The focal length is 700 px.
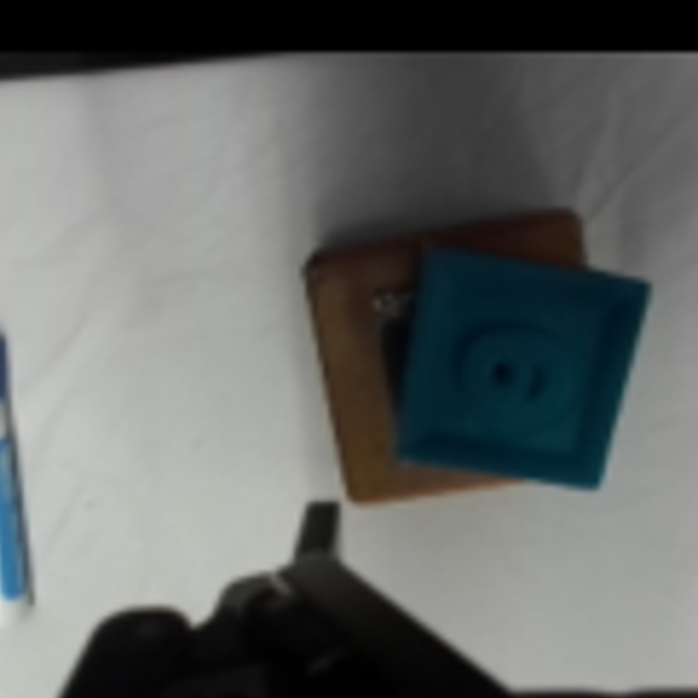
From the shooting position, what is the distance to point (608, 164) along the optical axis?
0.814 ft

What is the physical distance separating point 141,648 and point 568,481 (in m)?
0.151

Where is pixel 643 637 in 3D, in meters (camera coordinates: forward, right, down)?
(0.274, 0.123, 0.120)

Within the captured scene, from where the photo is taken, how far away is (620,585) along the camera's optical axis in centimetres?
27.2

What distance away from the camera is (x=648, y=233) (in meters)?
0.250

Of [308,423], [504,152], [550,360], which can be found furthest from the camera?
[308,423]

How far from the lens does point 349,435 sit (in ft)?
0.767

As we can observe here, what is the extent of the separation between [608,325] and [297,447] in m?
0.129

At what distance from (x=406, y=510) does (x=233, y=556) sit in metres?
0.075

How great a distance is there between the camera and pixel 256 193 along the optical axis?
26.0 cm

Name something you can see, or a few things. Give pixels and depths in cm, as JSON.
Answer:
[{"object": "blue cube", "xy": [516, 372], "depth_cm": 20.6}, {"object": "wooden block", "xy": [360, 389], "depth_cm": 23.0}]

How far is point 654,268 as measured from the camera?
252mm

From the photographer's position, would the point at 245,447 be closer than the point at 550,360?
No

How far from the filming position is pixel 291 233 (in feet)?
0.858

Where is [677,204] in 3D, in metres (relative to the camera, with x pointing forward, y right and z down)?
(0.248, 0.117, -0.051)

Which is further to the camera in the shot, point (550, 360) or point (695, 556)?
point (695, 556)

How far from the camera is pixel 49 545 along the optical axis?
0.953ft

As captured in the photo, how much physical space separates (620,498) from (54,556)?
233 mm
